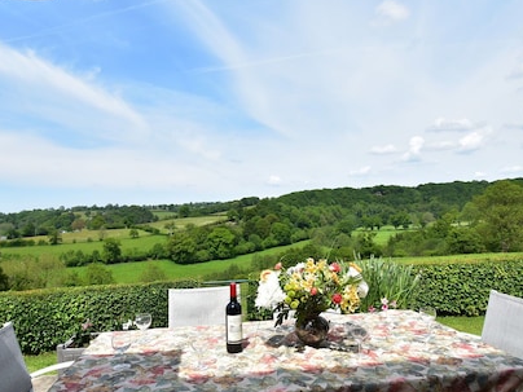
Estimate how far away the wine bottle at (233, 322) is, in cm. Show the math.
Edge pixels: (232, 282), (234, 353)
Real size ≈ 34.4 cm
Size in pixels = √((234 − 232)² + (353 − 282)²) = 71 px
Focal length ≈ 420 px
Distance = focal length × real size / size in pixels = 420 × 34.4 / 71 = 203.5 cm
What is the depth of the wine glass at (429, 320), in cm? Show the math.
Edge pixels: (422, 307), (428, 341)
Real size ≈ 22.9 cm
Size in pixels = √((428 − 422)² + (341 − 307)²) = 35 px
Distance = focal length × real size / size in pixels = 420 × 22.9 / 35 = 274.8 cm
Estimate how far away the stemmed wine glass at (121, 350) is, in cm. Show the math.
Edge pixels: (123, 331), (125, 369)
Real size ≈ 20.9 cm
Size in pixels = √((125 − 123)² + (369 − 331)²) = 38 px
Distance = focal length × real size / size in pixels = 420 × 20.9 / 38 = 231.0 cm
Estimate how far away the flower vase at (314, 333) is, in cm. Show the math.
Edge pixels: (294, 331), (329, 331)
Real size ≈ 17.4 cm
Size in pixels = 329 − 294 = 35 px
Distance = focal length × real size / size in pixels = 420 × 17.4 / 35 = 208.8 cm
